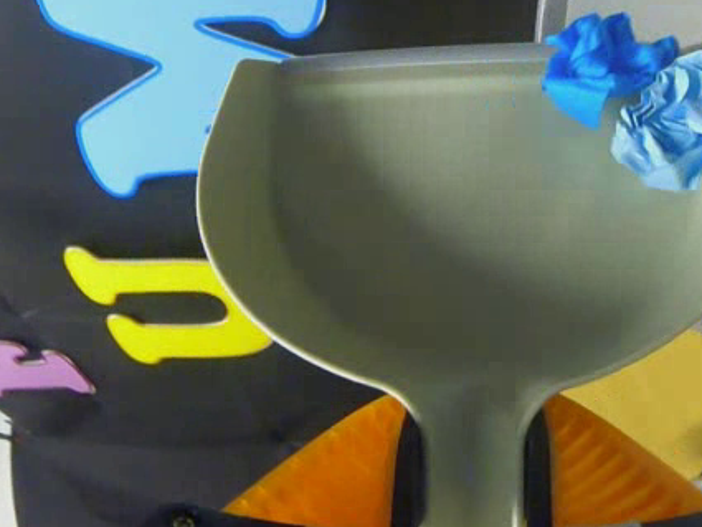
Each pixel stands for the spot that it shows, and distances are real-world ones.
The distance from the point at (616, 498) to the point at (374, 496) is 4.9 cm.
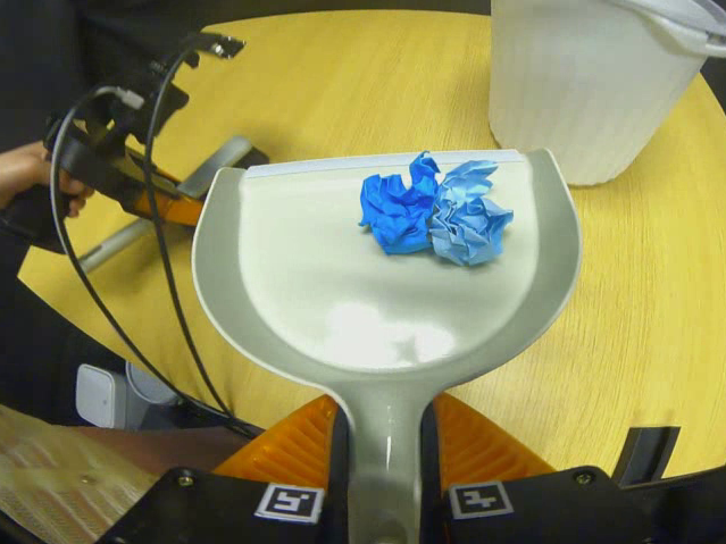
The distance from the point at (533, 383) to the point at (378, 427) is 21.5 cm.
